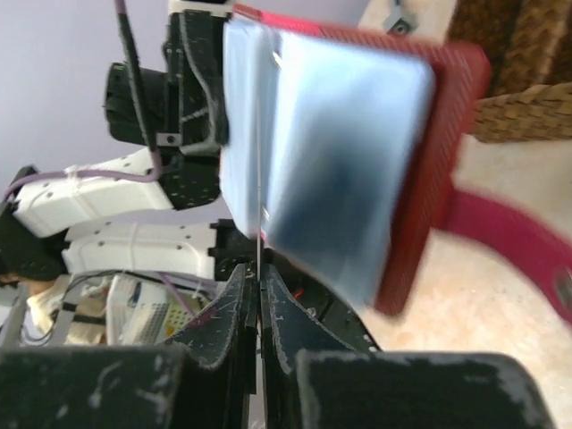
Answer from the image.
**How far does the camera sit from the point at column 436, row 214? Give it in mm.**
123 millimetres

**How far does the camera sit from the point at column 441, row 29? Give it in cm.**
50 centimetres

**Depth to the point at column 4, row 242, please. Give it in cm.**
43 centimetres

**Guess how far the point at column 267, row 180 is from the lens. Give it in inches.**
7 inches

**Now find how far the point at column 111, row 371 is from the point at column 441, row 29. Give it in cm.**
57 centimetres

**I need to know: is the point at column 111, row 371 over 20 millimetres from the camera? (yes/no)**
yes

